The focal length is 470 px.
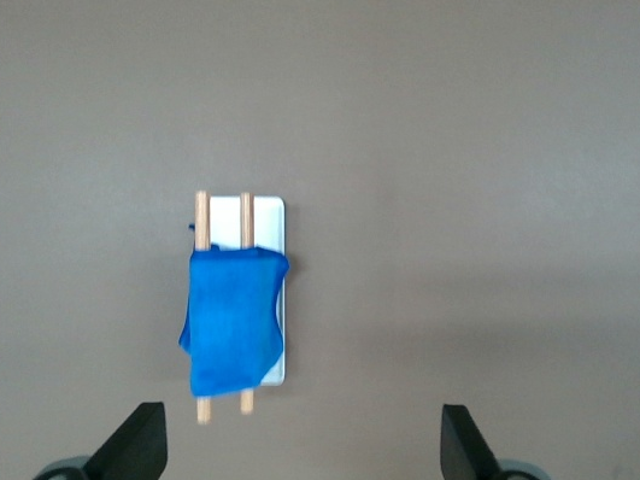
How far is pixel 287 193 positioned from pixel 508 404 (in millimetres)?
405

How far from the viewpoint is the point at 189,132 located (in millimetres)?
616

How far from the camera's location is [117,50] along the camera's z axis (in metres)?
0.618

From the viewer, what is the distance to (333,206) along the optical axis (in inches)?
24.09

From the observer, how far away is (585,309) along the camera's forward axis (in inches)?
23.77

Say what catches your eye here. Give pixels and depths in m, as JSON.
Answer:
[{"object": "towel", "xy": [233, 323], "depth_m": 0.496}, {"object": "tray", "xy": [266, 221], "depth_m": 0.605}]

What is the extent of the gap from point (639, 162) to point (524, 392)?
13.35 inches

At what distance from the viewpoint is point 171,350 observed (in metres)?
0.619

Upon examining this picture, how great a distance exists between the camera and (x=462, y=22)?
1.988 feet

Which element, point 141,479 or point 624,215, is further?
point 624,215

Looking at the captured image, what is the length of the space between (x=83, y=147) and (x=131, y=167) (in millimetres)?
68

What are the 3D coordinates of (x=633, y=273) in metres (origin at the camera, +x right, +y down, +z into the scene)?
(0.416, 0.044, 0.602)

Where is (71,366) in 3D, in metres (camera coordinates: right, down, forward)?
(-0.330, 0.168, 0.622)

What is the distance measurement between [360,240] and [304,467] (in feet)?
1.026

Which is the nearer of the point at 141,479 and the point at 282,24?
the point at 141,479

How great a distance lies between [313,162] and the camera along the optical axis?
0.612 m

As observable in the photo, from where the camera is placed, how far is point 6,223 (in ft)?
2.041
